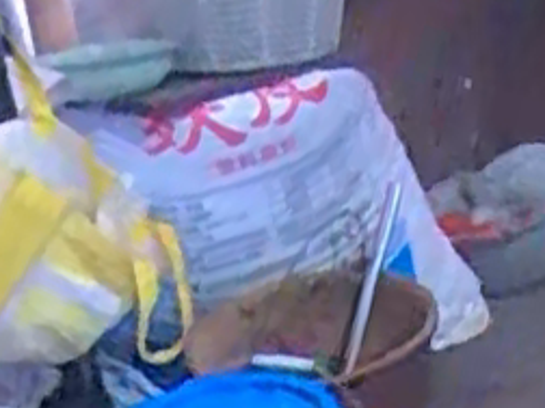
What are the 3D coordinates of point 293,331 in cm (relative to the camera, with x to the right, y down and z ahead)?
(2.7, 16.1, 167.2)

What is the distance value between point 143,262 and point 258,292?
293 millimetres

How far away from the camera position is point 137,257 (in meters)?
1.395

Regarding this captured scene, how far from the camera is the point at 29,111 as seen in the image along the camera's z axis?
4.571ft

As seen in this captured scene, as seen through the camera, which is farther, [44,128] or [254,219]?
[254,219]

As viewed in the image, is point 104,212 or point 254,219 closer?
point 104,212

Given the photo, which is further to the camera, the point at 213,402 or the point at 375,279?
the point at 375,279

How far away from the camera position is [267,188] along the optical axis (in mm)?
1620

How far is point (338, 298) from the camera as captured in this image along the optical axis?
165.9cm

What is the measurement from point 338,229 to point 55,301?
377mm

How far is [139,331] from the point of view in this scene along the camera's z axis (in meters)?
1.395

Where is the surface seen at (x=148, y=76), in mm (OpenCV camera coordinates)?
(-153, -159, 1648)

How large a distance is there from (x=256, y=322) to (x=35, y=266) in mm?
399

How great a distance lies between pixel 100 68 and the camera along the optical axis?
66.88 inches

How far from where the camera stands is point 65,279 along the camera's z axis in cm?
137.4

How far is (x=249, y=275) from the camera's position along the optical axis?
169.9cm

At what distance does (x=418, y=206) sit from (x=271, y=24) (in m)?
0.305

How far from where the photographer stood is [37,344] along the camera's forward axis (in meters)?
1.414

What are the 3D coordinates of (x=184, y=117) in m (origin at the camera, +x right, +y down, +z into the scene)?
(-0.103, -0.103, 1.571)

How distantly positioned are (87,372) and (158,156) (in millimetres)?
321

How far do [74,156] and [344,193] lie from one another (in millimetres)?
357
